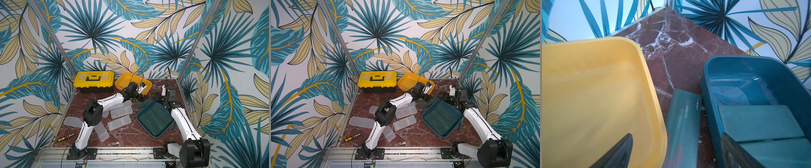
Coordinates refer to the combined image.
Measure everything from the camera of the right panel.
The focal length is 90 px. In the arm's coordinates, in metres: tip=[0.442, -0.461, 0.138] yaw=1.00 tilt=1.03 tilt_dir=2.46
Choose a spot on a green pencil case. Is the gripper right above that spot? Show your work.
Green pencil case: pixel (681, 123)
Going straight down, the gripper lands at: (668, 140)
Gap right in the picture ≈ 0.026 m
Gap up in the picture ≈ 0.028 m
Picture right, in the arm's axes = (cos(yaw), sin(yaw)) = (cos(1.00), sin(1.00)) = (0.540, 0.841)
Picture up, in the arm's axes = (-sin(yaw), cos(yaw)) = (-0.841, 0.540)
Move = gap right * picture right + gap up * picture up = 0.026 * (0.540, 0.841) + 0.028 * (-0.841, 0.540) = (-0.010, 0.037) m
Goal = tip + move = (0.442, -0.461) + (-0.010, 0.037) = (0.432, -0.424) m
Length of the move = sqrt((-0.010)^2 + 0.037^2) = 0.038 m
Lined up (within 0.02 m)? 0.038 >= 0.02, so no
